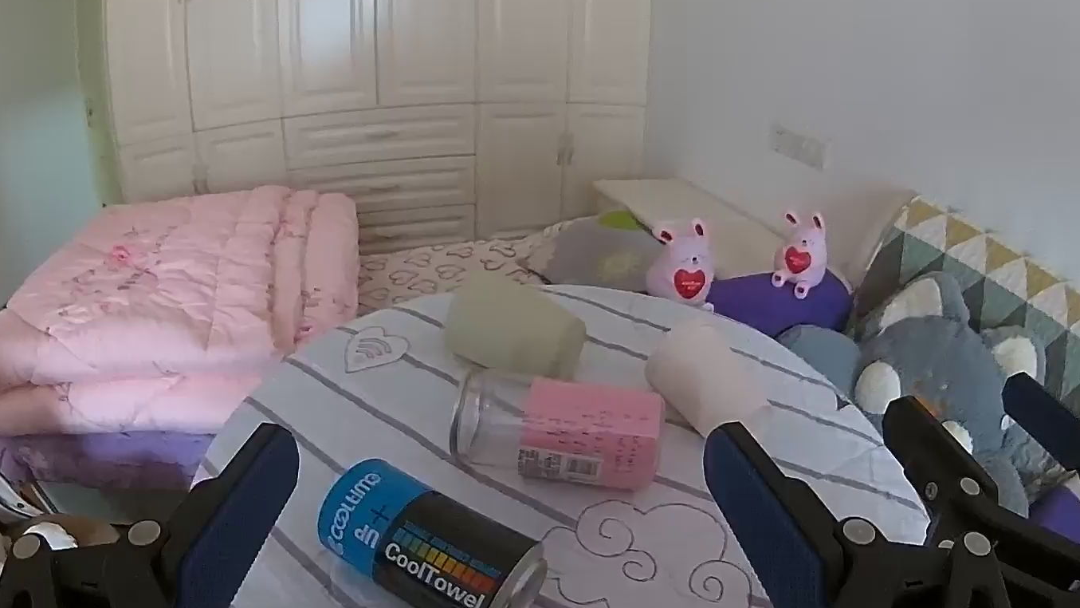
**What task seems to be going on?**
The gripper seems to be about to handle the cups and containers lying on the round table.

**100 millimetres wide hole, the pink sleeve seen at (561,431) pass or not**
yes

**Which is closer to where the photo was taken from, the pink sleeve seen at (561,431) or the green cup seen at (515,333)?**
the pink sleeve

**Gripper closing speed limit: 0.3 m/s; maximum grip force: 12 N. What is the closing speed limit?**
0.3 m/s

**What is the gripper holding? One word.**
Nothing.

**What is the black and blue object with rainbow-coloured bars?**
It is a cylindrical container labelled CoolTowel.

